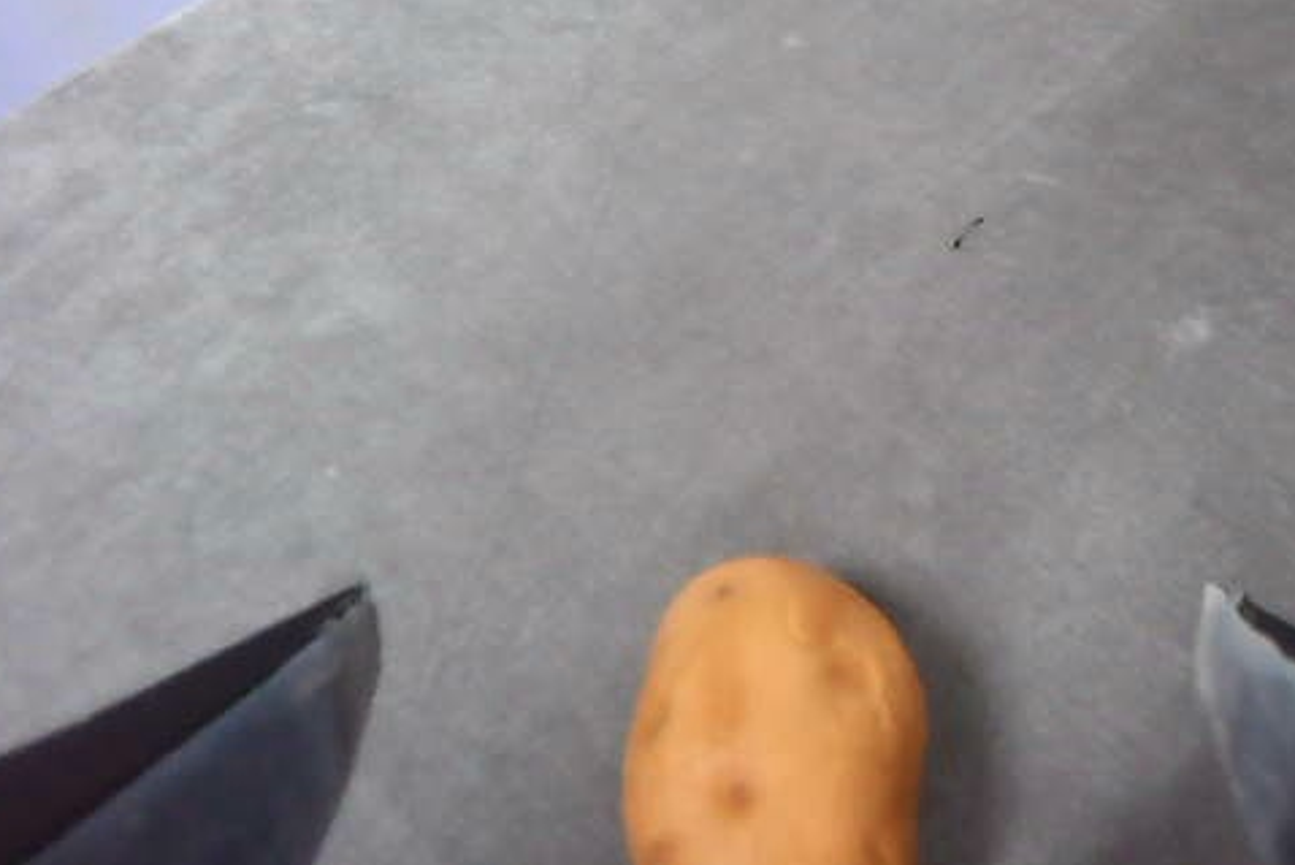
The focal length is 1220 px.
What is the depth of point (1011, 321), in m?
0.342
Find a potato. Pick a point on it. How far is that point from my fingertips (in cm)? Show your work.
Where the fingertips would meet: at (809, 616), depth ≈ 13.4 cm
Potato: at (776, 768), depth ≈ 23.5 cm
Ahead = object depth − fingertip depth = 23.5 − 13.4 = 10.1 cm
Right of the fingertips ≈ -0.6 cm
Down from the fingertips ≈ 4.9 cm
Total distance = √(ahead² + right² + down²) = √(10.1² + (-0.6)² + 4.9²) = 11.2 cm
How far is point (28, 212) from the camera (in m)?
0.433
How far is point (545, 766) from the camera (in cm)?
29.1
